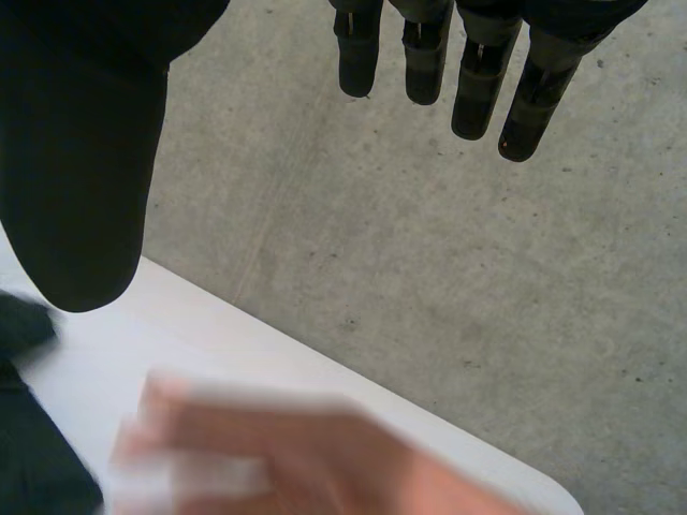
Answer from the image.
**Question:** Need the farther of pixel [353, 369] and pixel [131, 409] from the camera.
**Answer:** pixel [353, 369]

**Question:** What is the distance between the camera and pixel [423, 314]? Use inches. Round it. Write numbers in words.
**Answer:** twenty-eight inches

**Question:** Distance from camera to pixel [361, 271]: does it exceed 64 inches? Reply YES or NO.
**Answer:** NO

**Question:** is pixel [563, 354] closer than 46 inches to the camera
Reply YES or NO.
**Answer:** YES

